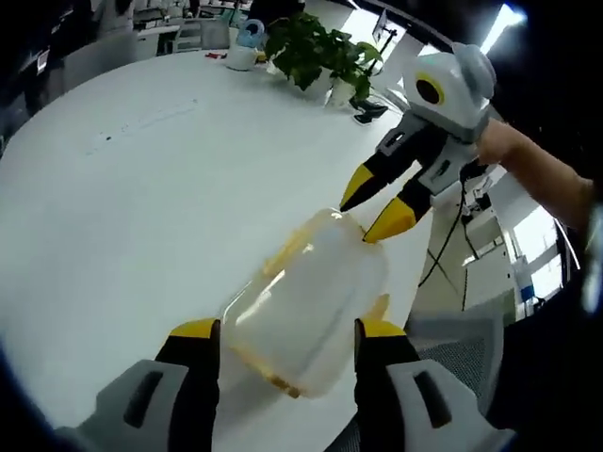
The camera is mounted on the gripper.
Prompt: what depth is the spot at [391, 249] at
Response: 33 cm.

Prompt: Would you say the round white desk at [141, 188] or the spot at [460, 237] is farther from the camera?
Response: My answer is the spot at [460, 237].

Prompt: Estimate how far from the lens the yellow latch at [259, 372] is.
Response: 16 cm, roughly.

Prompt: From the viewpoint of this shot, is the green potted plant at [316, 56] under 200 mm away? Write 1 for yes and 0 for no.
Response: 0

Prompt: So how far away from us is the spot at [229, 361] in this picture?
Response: Somewhere near 16 cm.

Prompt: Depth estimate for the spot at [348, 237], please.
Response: About 30 cm from the camera.

